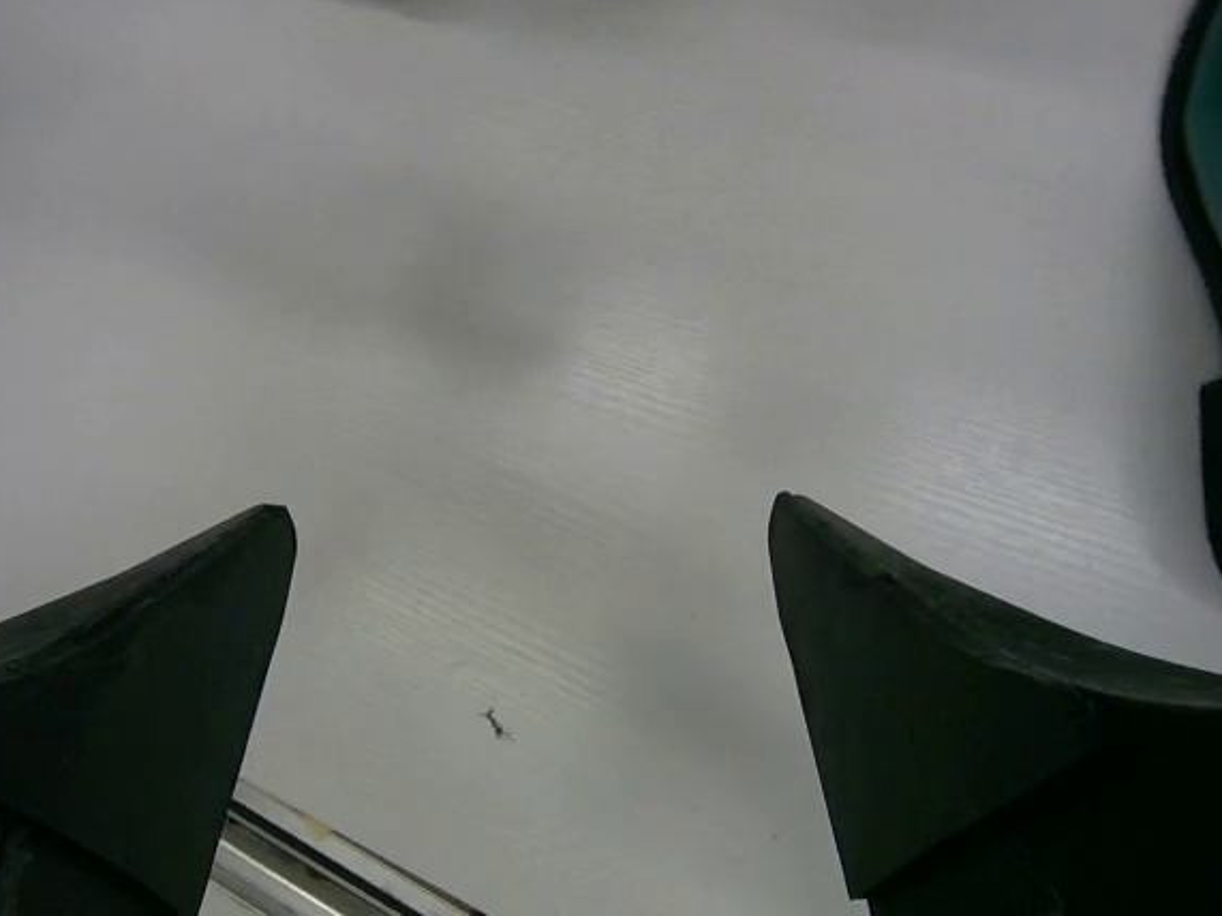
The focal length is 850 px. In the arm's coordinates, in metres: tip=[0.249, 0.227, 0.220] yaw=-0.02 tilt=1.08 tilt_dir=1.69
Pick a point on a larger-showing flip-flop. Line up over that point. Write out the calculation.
Larger-showing flip-flop: pixel (1203, 82)
Going straight down, the gripper lands at: (671, 546)
Error right in the picture ≈ 0.192 m
Error up in the picture ≈ 0.154 m
Picture right, in the arm's axes = (cos(yaw), sin(yaw)) = (cos(-0.02), sin(-0.02)) = (1.000, -0.020)
Picture up, in the arm's axes = (-sin(yaw), cos(yaw)) = (0.020, 1.000)
Move = error right × picture right + error up × picture up = 0.192 × (1.000, -0.020) + 0.154 × (0.020, 1.000) = (0.195, 0.150) m
New position = tip + move = (0.249, 0.227) + (0.195, 0.150) = (0.444, 0.377) m
Distance to move = √(0.195² + 0.150²) = 0.246 m
Already lined up (within 0.02 m)? 0.246 ≥ 0.02, so no
